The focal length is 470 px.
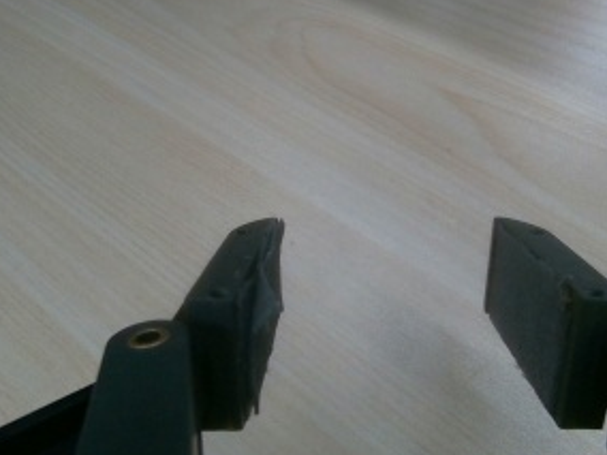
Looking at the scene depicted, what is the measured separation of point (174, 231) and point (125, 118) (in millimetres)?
61

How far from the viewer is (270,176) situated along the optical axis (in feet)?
0.561

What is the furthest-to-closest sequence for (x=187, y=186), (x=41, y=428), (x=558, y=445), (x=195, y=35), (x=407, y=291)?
(x=195, y=35) → (x=187, y=186) → (x=407, y=291) → (x=558, y=445) → (x=41, y=428)

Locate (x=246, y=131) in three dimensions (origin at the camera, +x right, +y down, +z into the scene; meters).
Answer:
(-0.022, -0.037, 0.182)

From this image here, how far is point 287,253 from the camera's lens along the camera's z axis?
155 millimetres

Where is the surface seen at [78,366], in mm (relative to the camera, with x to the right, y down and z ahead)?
(-69, 43, 148)

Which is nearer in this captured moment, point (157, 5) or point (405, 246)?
point (405, 246)

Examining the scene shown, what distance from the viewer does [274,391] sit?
0.444 ft

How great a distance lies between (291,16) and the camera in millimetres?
210

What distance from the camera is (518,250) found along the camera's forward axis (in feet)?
0.278

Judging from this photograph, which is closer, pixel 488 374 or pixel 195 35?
pixel 488 374

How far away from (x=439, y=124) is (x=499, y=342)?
83mm

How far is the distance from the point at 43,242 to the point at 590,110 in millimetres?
204

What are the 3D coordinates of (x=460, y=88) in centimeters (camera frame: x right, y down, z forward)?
(6.2, -5.5, 17.7)

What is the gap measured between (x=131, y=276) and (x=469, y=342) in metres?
0.111

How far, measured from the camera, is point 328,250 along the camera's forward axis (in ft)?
0.505

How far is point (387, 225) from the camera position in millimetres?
155

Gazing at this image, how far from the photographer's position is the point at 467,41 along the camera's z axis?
0.188 m

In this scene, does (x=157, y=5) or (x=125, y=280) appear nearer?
(x=125, y=280)

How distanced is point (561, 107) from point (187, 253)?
14.5 cm

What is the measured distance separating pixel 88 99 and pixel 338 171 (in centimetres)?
11.4

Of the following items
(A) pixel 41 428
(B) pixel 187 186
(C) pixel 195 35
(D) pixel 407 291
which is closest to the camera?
(A) pixel 41 428

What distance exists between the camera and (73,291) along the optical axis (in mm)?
161
